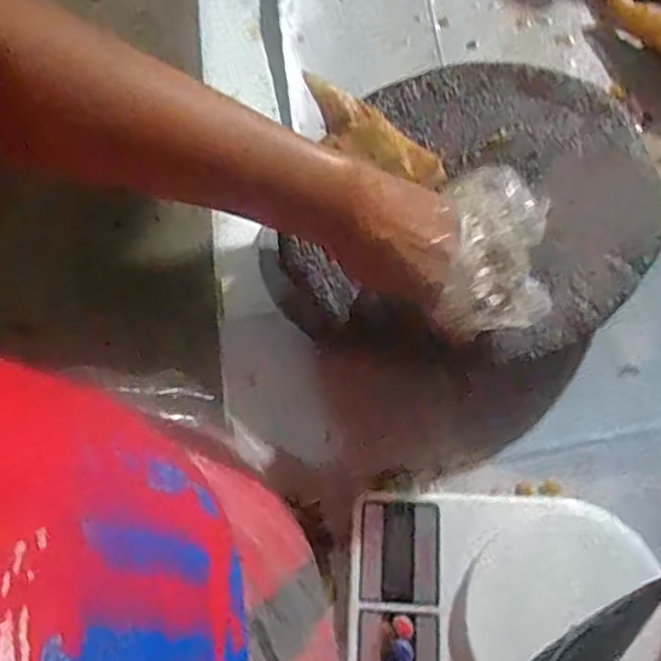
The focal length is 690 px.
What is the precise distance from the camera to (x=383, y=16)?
634 mm

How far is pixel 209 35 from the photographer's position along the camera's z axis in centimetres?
66.5

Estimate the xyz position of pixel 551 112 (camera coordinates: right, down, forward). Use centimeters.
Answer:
(17.6, -17.3, 53.7)

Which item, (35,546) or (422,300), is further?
(422,300)

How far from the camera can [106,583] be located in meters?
0.190

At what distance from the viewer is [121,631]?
0.189 metres

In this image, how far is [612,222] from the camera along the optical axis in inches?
20.19

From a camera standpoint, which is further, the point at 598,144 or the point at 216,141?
the point at 598,144

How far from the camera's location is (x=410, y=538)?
1.655ft

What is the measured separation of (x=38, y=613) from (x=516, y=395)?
41.6 centimetres

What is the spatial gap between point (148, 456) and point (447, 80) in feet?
1.420

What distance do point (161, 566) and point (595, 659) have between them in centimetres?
29.4

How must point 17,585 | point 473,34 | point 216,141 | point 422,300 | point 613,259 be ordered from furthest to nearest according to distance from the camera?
1. point 473,34
2. point 613,259
3. point 422,300
4. point 216,141
5. point 17,585

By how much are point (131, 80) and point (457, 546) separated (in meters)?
0.373

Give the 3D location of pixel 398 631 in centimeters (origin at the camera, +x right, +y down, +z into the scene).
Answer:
(4.7, 20.7, 48.1)

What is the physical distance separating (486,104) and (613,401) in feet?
0.842

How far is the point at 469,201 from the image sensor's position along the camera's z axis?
16.80 inches

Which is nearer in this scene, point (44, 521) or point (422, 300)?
point (44, 521)

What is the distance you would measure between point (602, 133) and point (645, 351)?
177mm

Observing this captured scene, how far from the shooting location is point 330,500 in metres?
0.519

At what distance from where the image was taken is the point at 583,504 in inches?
19.91

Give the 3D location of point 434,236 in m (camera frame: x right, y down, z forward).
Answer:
(0.062, -0.057, 0.408)

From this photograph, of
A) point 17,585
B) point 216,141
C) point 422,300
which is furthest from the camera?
point 422,300
